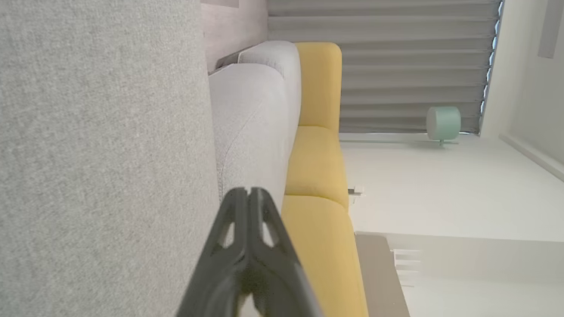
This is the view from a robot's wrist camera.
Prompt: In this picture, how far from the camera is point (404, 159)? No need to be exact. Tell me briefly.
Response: From where the picture was taken, point (404, 159) is about 320 cm away.

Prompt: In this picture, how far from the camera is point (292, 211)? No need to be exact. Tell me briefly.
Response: From where the picture was taken, point (292, 211) is about 167 cm away.

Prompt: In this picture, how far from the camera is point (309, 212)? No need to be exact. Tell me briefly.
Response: From where the picture was taken, point (309, 212) is about 167 cm away.

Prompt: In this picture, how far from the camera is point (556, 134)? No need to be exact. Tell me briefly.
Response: From where the picture was taken, point (556, 134) is about 310 cm away.

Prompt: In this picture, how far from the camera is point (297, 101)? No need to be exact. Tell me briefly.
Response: From where the picture was taken, point (297, 101) is about 224 cm away.

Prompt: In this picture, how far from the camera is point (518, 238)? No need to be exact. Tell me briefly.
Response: From where the picture was taken, point (518, 238) is about 206 cm away.

